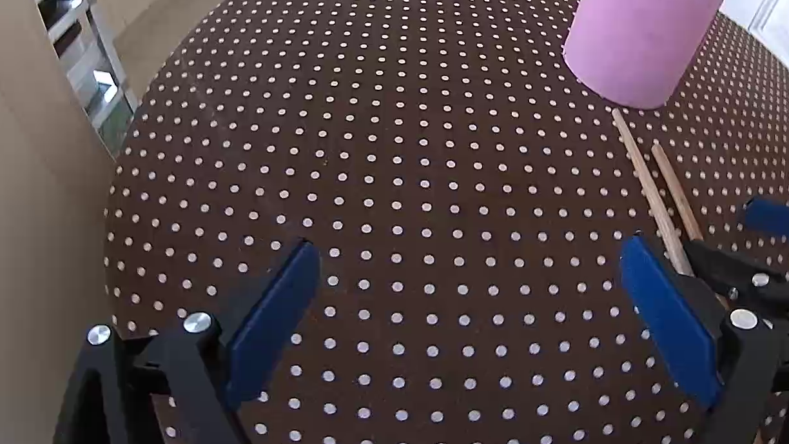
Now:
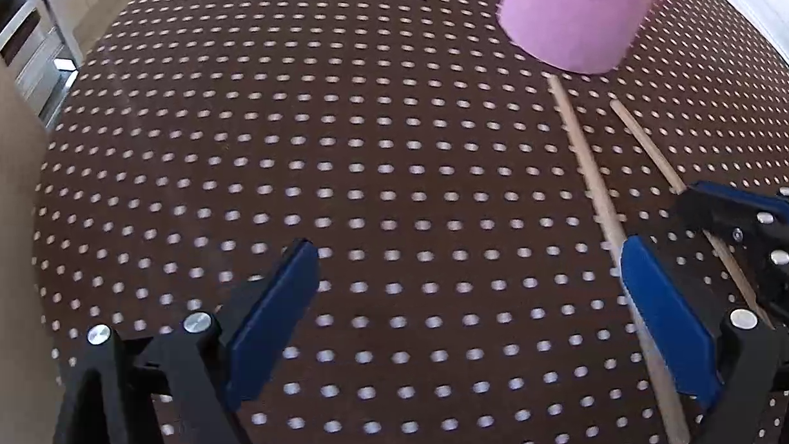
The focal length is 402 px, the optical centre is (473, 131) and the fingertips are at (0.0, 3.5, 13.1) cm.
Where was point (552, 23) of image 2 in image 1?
[612, 62]
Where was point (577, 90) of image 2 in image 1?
[636, 123]
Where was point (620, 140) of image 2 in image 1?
[673, 167]
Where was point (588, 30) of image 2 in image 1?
[645, 69]
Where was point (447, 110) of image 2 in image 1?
[515, 136]
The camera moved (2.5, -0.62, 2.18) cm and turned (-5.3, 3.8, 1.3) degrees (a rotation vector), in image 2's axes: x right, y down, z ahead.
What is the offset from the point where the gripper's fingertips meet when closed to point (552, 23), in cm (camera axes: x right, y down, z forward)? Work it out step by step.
In image 1: (612, 62)
Lens distortion: too large to triangulate
Depth by eye ≈ 20.1 cm
Right of the camera ≈ 4.1 cm
Down from the camera ≈ -5.6 cm
Offset = (right, down, depth) - fingertips = (4.1, -5.6, 20.1) - (0.0, 3.5, 13.1) = (4.1, -9.1, 7.0) cm
Between the fingers? no
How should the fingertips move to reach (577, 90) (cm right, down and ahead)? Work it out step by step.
In image 1: (636, 123)
Lens distortion: too large to triangulate
Depth by eye ≈ 20.9 cm
Right of the camera ≈ 5.6 cm
Down from the camera ≈ -2.2 cm
Offset = (right, down, depth) - fingertips = (5.6, -2.2, 20.9) - (0.0, 3.5, 13.1) = (5.6, -5.7, 7.8) cm
Between the fingers? no
